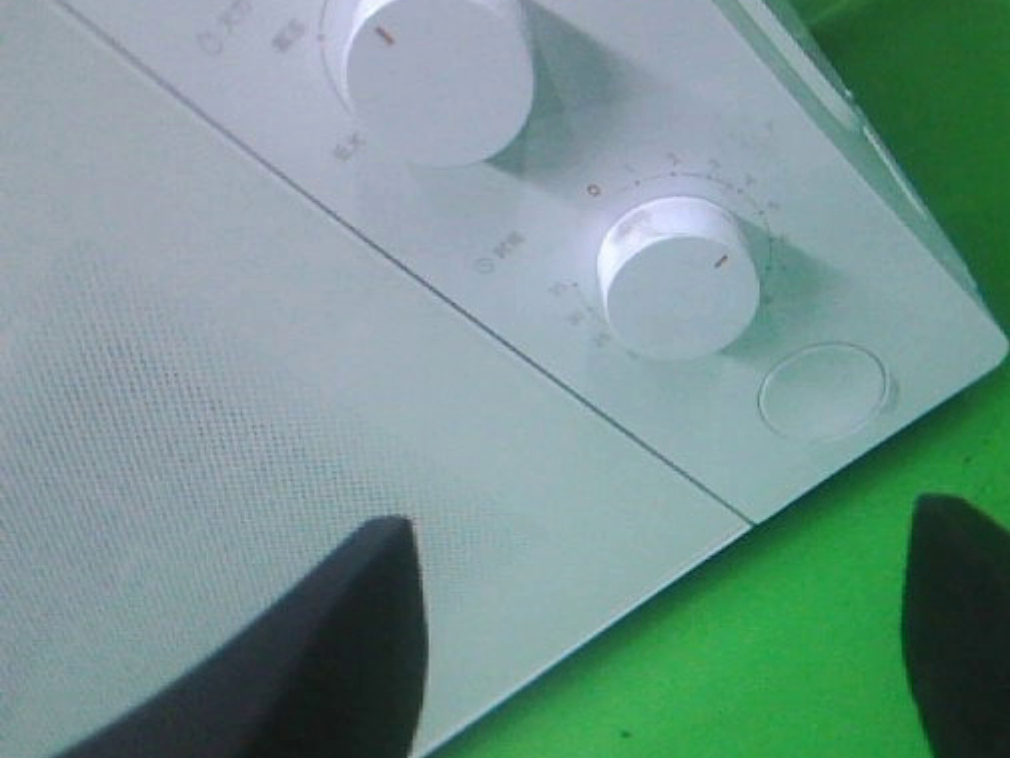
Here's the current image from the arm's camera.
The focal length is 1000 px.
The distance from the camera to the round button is 10.7 inches.
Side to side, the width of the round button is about 1.4 inches.
